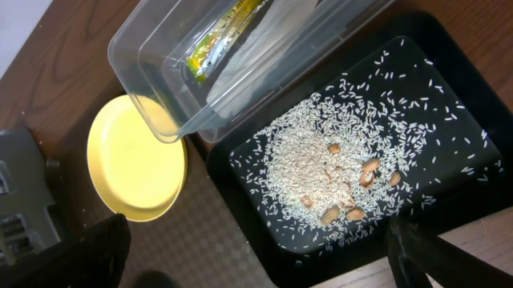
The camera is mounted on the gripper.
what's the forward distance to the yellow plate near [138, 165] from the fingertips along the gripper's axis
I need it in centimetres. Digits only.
27.2
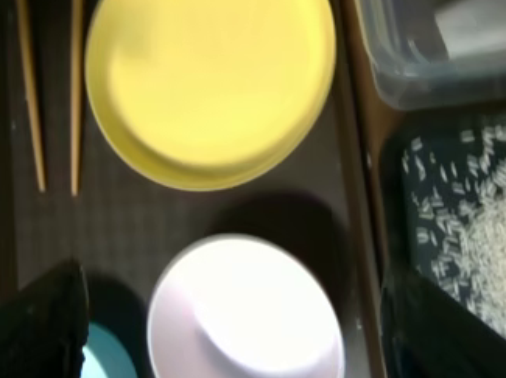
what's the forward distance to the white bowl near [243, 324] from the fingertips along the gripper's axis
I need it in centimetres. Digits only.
17.2
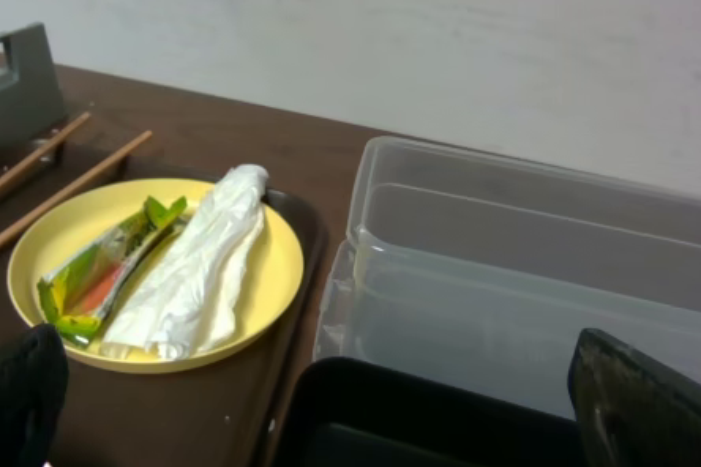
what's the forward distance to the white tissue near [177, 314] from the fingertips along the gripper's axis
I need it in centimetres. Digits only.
15.7
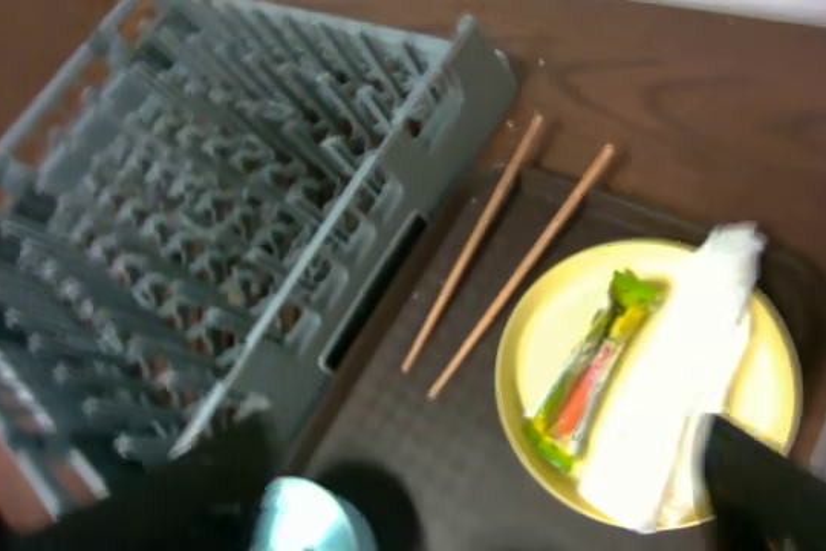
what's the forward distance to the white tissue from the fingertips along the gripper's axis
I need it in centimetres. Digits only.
19.0
